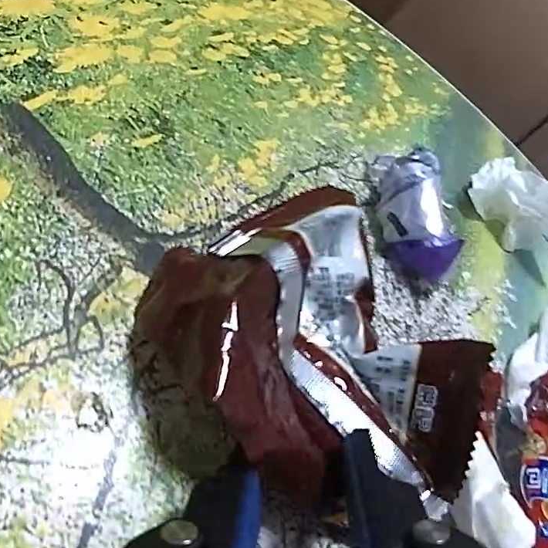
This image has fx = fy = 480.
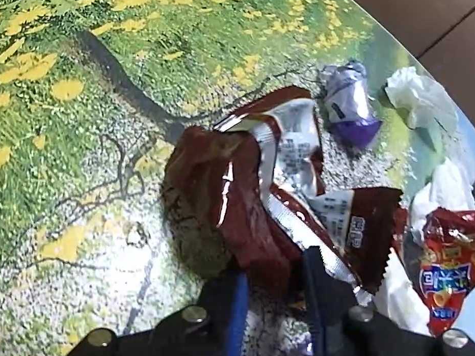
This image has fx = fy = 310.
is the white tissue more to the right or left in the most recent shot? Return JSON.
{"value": "right"}
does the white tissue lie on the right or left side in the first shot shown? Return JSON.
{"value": "right"}
